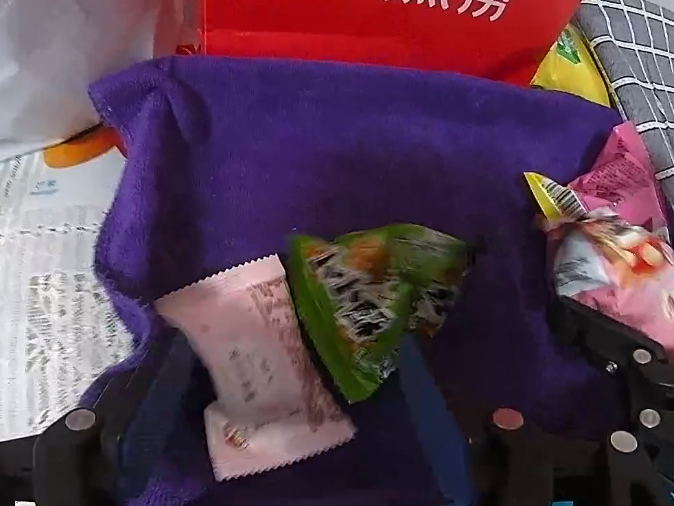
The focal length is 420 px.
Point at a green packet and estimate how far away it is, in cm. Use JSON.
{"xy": [363, 289], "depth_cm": 14.9}
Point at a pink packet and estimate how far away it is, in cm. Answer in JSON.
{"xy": [272, 416], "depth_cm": 13.5}
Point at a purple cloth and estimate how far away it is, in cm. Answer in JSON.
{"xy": [245, 156], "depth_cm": 20.7}
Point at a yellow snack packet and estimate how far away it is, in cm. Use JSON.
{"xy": [569, 69], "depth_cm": 25.1}
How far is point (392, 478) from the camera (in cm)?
13.7
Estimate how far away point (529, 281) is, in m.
0.197
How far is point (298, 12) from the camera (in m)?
0.188
